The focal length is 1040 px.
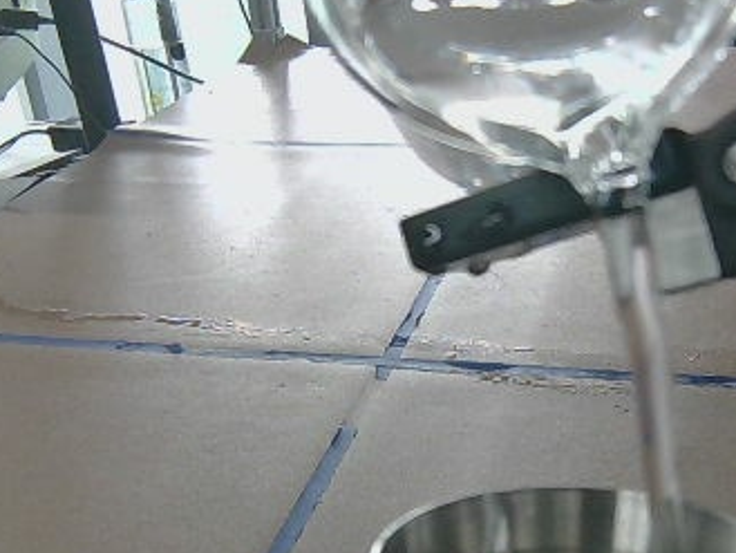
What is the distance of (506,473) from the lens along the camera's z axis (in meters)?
0.498

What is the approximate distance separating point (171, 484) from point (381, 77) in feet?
1.358

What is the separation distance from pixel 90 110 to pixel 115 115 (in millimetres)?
26

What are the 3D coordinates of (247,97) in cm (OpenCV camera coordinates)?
(-13.1, -19.7, 119.9)

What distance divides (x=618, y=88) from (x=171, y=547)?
0.396 m

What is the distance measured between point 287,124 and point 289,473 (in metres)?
0.627

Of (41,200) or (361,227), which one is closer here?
(361,227)

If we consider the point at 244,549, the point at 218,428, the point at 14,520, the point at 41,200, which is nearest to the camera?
the point at 244,549

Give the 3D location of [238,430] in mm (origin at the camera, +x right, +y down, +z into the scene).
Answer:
(-69, 82, 559)

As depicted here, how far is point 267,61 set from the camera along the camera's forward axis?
134.7cm

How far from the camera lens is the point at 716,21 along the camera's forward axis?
122mm

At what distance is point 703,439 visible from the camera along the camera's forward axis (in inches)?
19.86

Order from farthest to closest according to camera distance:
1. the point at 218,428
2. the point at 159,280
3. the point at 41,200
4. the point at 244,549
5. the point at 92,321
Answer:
the point at 41,200, the point at 159,280, the point at 92,321, the point at 218,428, the point at 244,549

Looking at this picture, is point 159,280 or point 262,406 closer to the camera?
point 262,406

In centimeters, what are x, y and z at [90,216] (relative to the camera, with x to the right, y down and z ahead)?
(-22.4, -4.8, 88.8)

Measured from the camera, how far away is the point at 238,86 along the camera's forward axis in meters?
1.258

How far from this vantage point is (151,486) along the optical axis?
1.705 feet

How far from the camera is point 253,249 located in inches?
31.13

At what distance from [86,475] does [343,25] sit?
1.446 feet

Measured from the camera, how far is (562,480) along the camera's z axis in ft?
1.596

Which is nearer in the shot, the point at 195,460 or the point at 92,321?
the point at 195,460

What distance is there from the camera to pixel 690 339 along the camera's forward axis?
1.966 ft

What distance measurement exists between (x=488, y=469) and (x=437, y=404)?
0.070 meters
